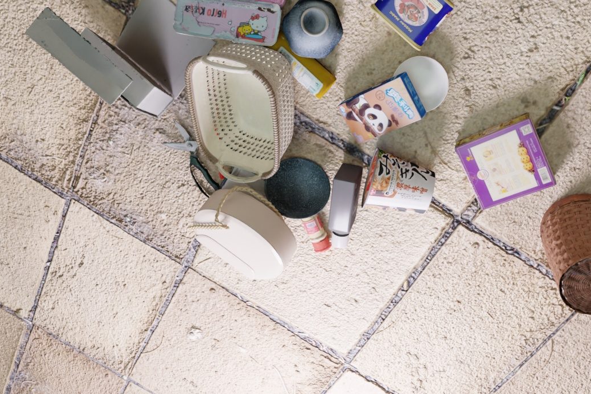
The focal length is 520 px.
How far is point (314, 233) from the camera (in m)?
1.134
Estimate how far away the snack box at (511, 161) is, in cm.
100.0
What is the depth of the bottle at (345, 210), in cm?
109.7
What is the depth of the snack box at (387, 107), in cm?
99.2
